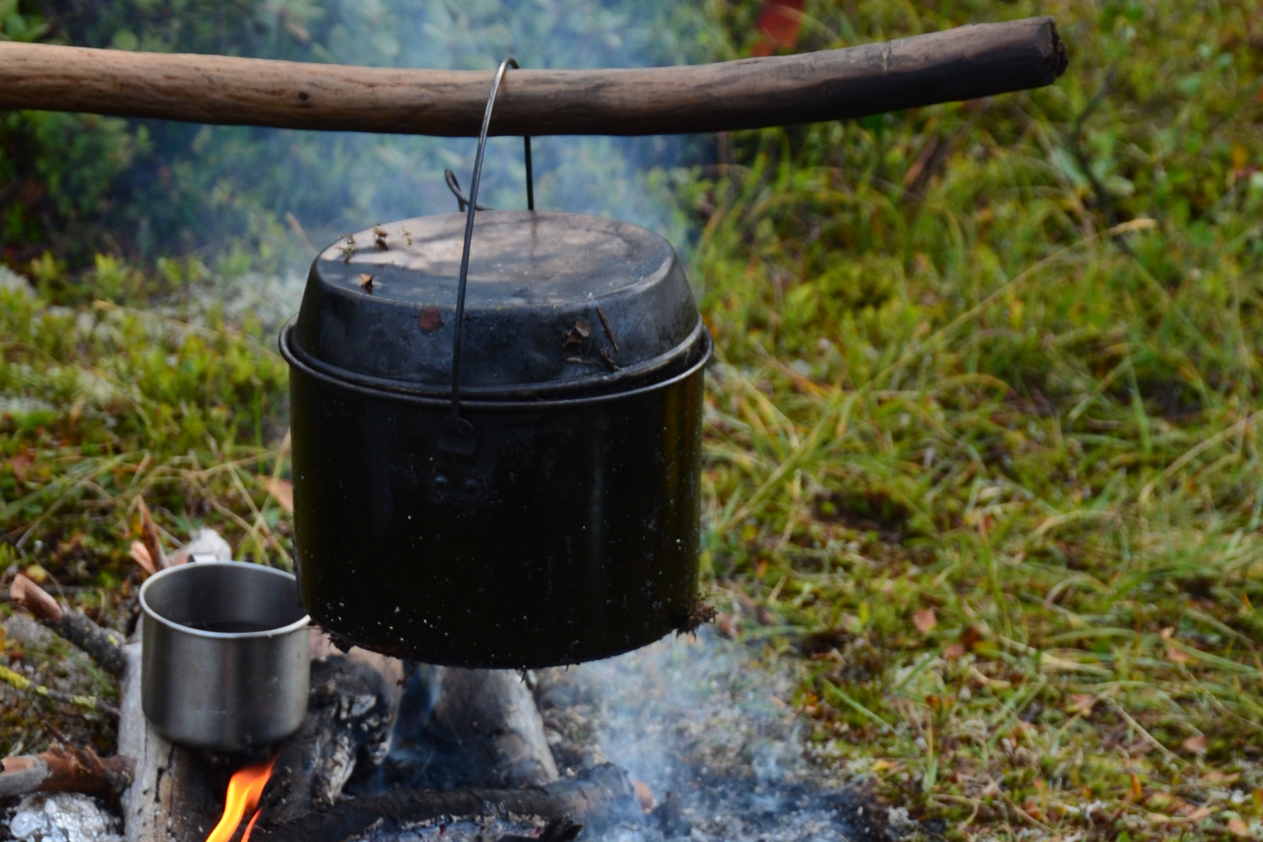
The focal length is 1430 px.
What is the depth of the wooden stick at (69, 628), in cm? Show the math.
Edge pixels: (13, 579), (126, 663)
Physical span ≈ 32.1 cm
Span in pixels = √((126 − 13)² + (663 − 579)²) = 141 px
Depth = focal length × physical span / span in pixels = 1430 × 32.1 / 141 = 325.6 cm
